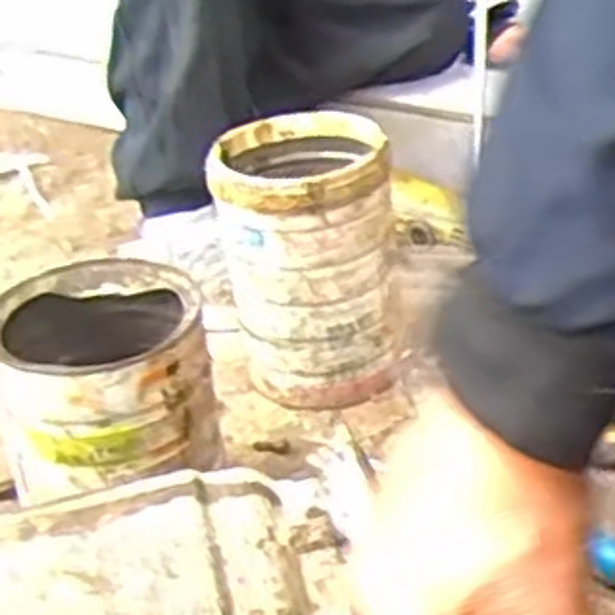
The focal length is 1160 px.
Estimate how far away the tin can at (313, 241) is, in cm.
88.3
